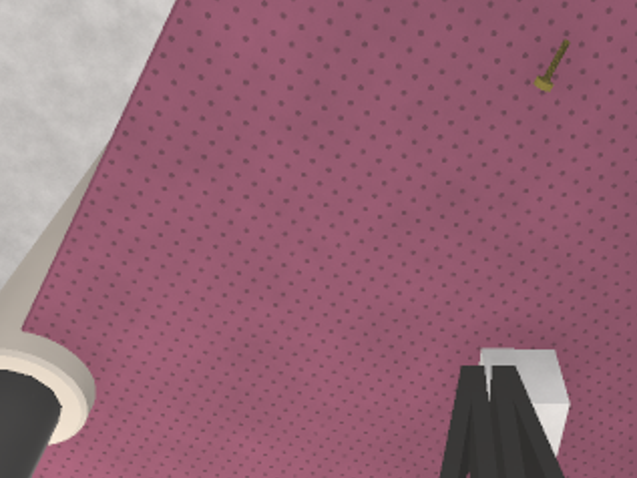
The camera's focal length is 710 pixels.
In the photo, the bolt near (551, 69) is found to the right of the gripper.
The axial distance from the jaws to the bolt near (551, 69) is 0.27 m.
From the fingertips, the distance to the spot at pixel (276, 231) comes to 0.32 m.
The distance from the camera to the spot at pixel (218, 312) is 0.45 m.
The lateral offset of the spot at pixel (218, 312) from the gripper fingertips is 0.14 m left.
